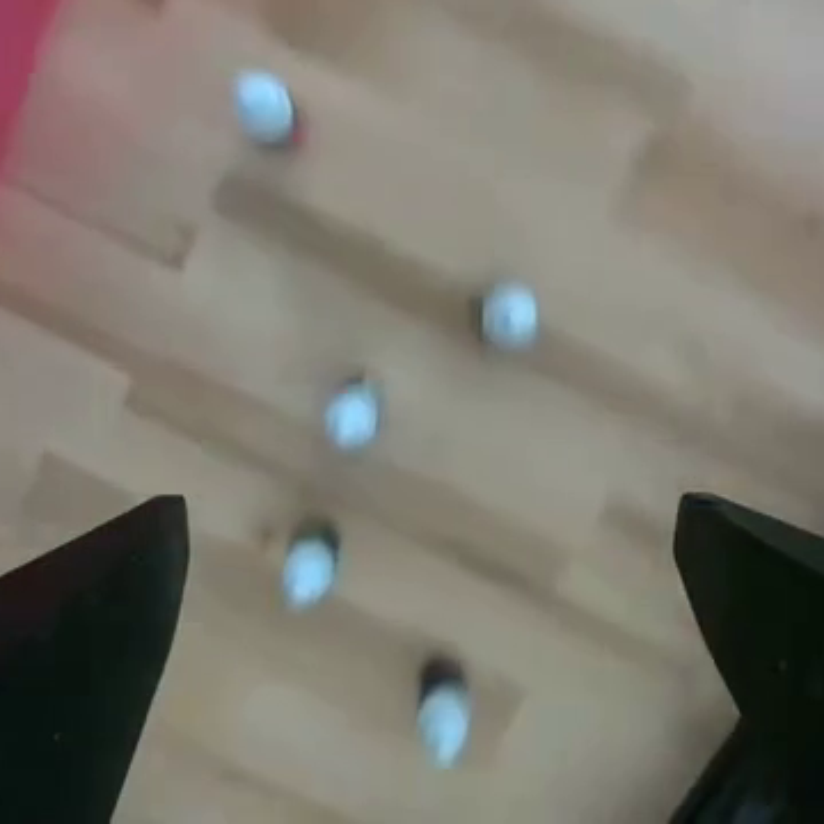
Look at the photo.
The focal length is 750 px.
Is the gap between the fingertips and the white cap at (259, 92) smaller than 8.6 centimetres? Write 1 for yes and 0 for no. 0
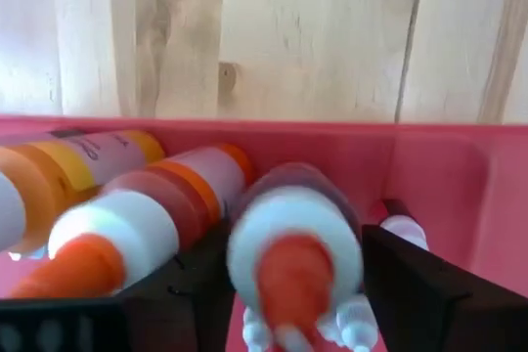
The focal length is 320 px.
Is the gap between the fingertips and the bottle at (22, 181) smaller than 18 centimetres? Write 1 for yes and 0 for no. 1
